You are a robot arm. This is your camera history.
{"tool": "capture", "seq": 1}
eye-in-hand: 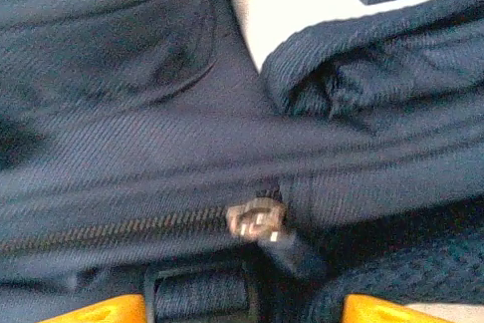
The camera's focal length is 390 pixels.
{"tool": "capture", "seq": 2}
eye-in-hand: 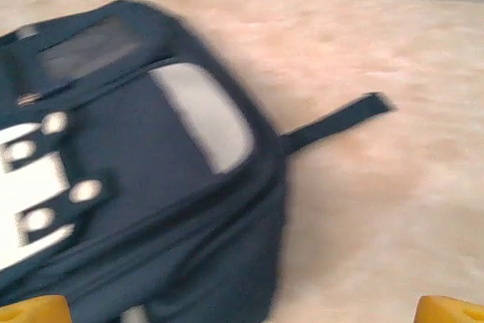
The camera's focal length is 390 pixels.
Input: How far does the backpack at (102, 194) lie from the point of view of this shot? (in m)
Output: 0.236
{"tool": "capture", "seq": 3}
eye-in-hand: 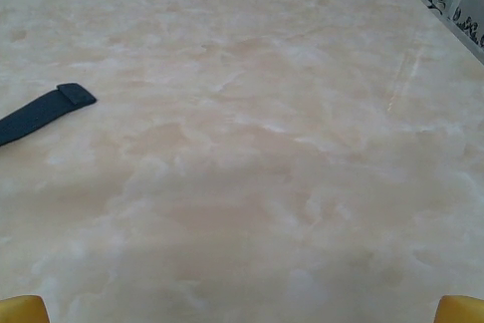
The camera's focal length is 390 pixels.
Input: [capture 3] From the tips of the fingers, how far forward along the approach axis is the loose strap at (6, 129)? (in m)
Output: 0.159
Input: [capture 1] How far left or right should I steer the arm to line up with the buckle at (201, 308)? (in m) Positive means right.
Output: -0.011
